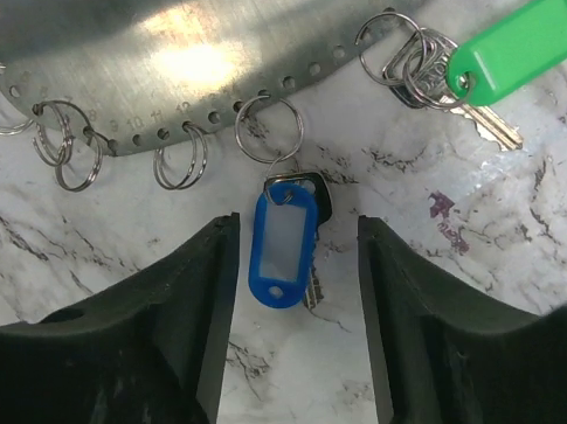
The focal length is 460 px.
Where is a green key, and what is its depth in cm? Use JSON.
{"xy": [544, 33], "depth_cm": 14.3}
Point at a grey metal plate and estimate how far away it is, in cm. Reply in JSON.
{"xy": [152, 60], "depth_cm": 15.8}
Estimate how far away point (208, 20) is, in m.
0.153
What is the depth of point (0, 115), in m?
0.167
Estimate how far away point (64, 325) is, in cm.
6.5
